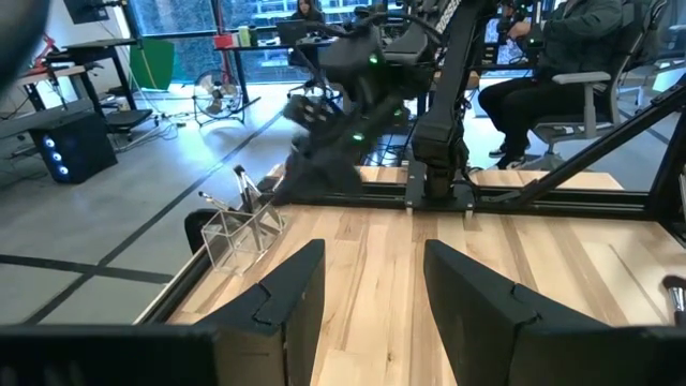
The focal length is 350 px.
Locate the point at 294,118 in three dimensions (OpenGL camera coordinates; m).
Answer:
(-0.060, 0.091, -0.407)

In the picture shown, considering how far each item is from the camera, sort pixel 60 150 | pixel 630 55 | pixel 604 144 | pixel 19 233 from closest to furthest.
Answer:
pixel 604 144 < pixel 630 55 < pixel 19 233 < pixel 60 150

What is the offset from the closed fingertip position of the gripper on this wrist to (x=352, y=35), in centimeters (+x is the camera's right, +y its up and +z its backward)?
(-0.2, 20.2, -28.5)

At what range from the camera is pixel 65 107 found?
9.966ft

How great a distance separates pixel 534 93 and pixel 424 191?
149.0 cm

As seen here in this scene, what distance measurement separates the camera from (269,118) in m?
4.130

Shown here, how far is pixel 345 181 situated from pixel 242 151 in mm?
3063

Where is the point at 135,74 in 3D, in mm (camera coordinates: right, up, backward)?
(-2482, 1442, -4072)

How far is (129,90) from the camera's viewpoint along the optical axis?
3912mm

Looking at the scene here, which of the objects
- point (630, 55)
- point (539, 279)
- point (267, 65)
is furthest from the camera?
point (267, 65)

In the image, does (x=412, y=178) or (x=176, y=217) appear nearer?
(x=412, y=178)

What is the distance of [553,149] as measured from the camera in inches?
83.69

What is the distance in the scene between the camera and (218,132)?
3815 mm

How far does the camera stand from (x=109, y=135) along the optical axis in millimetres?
3707

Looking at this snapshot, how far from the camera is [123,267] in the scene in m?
1.887

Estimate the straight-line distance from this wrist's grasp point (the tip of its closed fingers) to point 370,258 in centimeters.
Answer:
44.9

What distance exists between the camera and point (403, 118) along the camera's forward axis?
1.485 ft

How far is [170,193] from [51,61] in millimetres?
1723

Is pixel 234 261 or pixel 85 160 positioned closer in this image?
pixel 234 261

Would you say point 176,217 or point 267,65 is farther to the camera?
point 267,65

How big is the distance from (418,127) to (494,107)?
1.664 meters

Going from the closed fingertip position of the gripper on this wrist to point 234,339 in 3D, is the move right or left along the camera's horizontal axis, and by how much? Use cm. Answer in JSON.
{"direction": "left", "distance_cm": 2.3}

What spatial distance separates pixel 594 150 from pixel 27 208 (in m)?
3.403

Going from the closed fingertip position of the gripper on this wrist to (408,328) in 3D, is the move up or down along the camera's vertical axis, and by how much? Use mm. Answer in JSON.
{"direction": "down", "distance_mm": 145}

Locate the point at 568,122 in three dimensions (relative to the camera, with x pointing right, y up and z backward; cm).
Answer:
(119.8, 39.4, -184.5)

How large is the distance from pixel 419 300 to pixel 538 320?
0.433 metres

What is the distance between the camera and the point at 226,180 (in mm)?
2753
